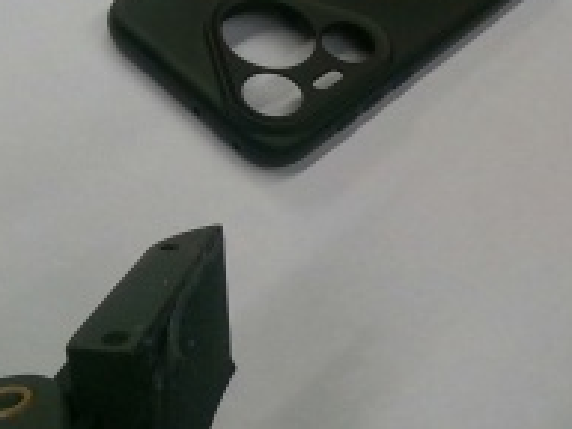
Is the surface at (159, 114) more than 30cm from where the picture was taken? no
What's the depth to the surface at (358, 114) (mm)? around 205mm
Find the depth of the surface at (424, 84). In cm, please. around 22.2cm
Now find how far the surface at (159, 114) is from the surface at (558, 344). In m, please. around 0.134m
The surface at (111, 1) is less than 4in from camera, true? no
